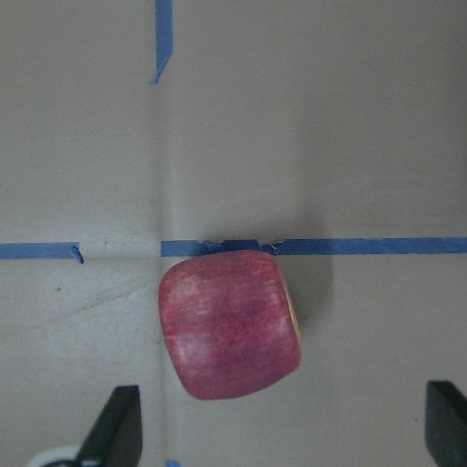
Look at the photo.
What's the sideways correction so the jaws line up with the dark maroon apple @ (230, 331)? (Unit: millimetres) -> For the dark maroon apple @ (230, 331): 19 mm left.
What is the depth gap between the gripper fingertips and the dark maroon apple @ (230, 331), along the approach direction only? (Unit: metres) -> 0.061 m along the approach axis.
